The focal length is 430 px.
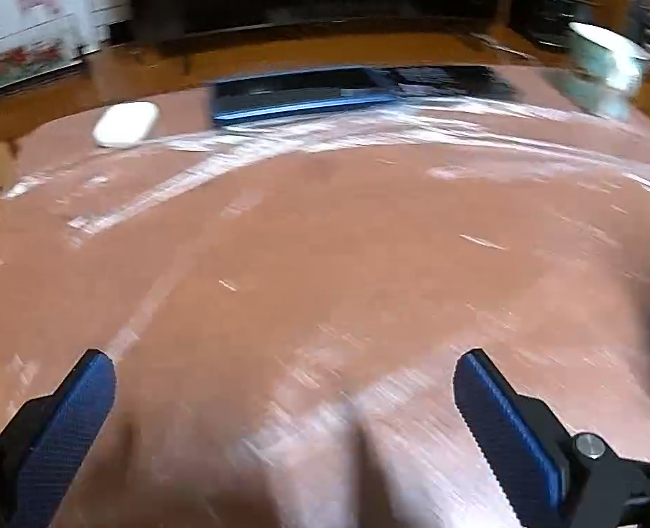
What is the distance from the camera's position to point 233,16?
3.583 feet

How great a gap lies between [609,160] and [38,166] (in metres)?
0.527

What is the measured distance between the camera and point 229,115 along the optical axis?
1.071ft

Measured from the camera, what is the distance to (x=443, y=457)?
179mm

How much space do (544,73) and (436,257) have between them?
372 mm

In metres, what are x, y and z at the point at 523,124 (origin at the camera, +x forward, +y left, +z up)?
(0.363, -0.191, 0.128)

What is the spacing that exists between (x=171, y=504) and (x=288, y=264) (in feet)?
0.480

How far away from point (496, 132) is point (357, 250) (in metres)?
0.195

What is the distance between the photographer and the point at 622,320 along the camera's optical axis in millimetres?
226

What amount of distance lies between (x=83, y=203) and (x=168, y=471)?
208 mm

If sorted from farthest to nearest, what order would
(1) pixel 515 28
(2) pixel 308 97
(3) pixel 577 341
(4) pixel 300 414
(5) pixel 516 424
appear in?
(1) pixel 515 28 > (2) pixel 308 97 > (3) pixel 577 341 > (4) pixel 300 414 > (5) pixel 516 424

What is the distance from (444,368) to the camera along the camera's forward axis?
0.686 ft

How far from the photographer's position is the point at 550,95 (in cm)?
41.4

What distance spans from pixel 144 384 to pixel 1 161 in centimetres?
124.7

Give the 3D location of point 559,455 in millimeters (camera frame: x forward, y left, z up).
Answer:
(69, -47, -38)

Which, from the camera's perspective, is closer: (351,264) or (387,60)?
(351,264)

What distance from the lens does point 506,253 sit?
0.851 feet

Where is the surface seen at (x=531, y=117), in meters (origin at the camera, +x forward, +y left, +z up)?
(0.374, -0.208, 0.141)

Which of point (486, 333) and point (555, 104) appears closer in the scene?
point (486, 333)

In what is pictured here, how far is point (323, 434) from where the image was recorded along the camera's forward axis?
186 millimetres

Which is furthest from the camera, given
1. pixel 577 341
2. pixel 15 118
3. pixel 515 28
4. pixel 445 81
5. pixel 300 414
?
pixel 515 28

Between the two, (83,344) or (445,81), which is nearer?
(83,344)

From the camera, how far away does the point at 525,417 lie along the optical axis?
82mm
